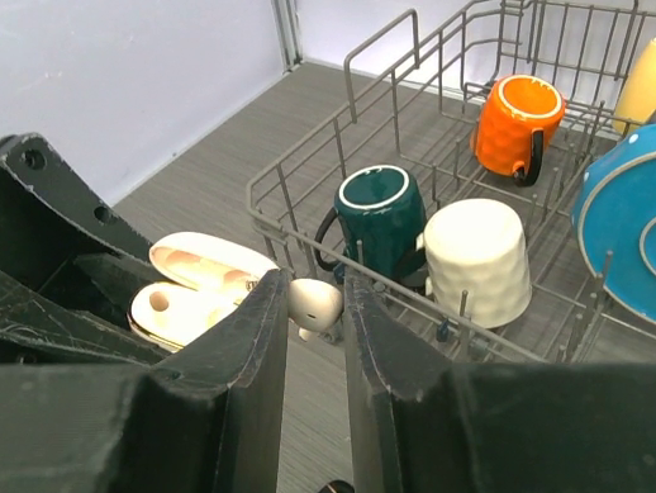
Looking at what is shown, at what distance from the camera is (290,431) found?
17.70 inches

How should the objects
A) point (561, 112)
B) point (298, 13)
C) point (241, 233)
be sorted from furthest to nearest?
point (298, 13) > point (241, 233) > point (561, 112)

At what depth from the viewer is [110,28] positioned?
0.666 meters

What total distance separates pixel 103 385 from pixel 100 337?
0.148 metres

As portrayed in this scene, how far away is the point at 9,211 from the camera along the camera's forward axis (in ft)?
0.602

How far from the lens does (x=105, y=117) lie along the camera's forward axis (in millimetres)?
712

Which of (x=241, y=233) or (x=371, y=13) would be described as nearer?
(x=241, y=233)

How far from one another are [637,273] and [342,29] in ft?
2.133

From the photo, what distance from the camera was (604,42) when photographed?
606 millimetres

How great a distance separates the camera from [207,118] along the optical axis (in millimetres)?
863

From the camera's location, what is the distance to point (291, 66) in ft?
3.141

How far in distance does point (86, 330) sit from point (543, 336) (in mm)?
427

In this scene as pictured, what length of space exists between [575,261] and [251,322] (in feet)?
1.653

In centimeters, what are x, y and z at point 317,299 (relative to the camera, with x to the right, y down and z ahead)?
(-0.3, 1.5, 14.2)

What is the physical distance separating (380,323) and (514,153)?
0.506 meters

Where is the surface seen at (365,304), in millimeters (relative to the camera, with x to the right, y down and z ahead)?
(9, 13, 116)

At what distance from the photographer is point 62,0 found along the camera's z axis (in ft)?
1.986

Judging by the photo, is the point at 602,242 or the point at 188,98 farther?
the point at 188,98

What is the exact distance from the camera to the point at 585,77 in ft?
2.122

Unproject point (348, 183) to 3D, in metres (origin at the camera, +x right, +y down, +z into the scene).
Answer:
(0.020, -0.062, 0.486)

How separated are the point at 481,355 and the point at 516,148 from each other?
0.236 metres

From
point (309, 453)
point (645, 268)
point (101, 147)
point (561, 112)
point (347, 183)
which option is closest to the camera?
point (645, 268)

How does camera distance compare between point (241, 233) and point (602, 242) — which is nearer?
point (602, 242)
